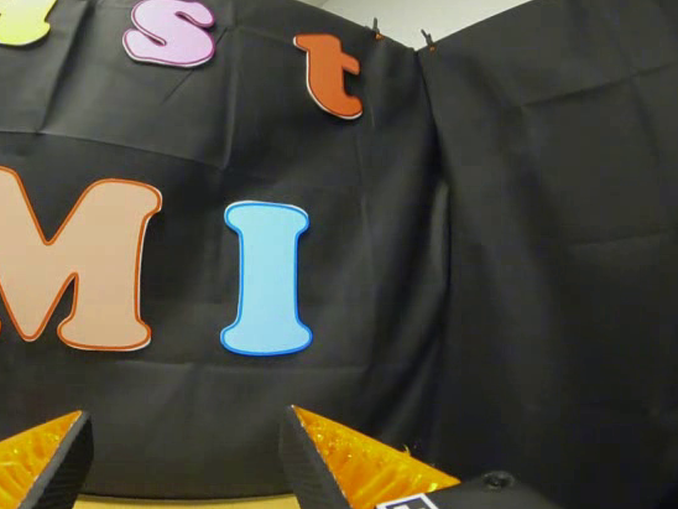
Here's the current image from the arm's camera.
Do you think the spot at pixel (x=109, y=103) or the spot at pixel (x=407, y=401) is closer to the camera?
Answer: spot at pixel (x=109, y=103)
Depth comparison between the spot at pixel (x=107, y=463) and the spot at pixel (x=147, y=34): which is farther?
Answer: spot at pixel (x=147, y=34)
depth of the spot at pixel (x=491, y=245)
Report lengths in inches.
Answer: 36.8
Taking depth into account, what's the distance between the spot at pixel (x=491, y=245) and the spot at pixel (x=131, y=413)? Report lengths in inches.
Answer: 34.0
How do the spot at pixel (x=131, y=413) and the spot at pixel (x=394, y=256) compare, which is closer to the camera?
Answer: spot at pixel (x=131, y=413)
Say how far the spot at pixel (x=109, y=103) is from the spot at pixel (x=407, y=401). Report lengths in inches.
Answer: 36.8
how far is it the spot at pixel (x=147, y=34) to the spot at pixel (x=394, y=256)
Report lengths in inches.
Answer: 28.5
